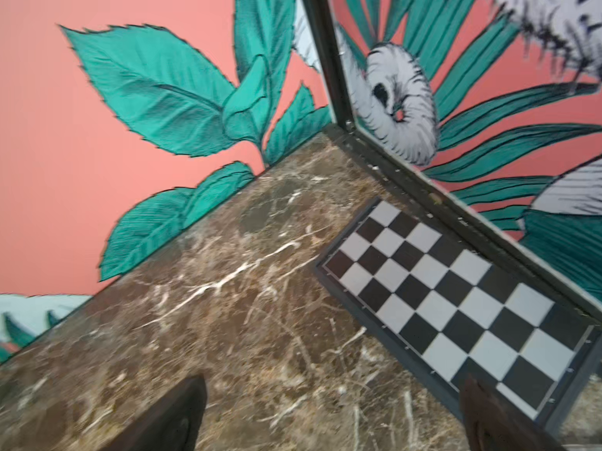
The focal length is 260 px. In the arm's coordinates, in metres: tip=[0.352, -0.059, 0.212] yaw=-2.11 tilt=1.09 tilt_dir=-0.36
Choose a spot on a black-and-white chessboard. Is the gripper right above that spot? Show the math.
Black-and-white chessboard: at (458, 306)
Spot straight below the gripper: (395, 416)
Error right in the image ≈ 0.073 m
Error up in the image ≈ 0.081 m
Image right, in the arm's axes = (cos(yaw), sin(yaw)) = (cos(-2.11), sin(-2.11)) = (-0.513, -0.858)
Image up, in the arm's axes = (-sin(yaw), cos(yaw)) = (0.858, -0.513)
Move = error right * image right + error up * image up = 0.073 * (-0.513, -0.858) + 0.081 * (0.858, -0.513) = (0.032, -0.104) m
Target = tip + move = (0.352, -0.059) + (0.032, -0.104) = (0.384, -0.163) m
Distance to move = sqrt(0.032^2 + (-0.104)^2) = 0.109 m
Lined up (within 0.02 m)? 0.109 >= 0.02, so no
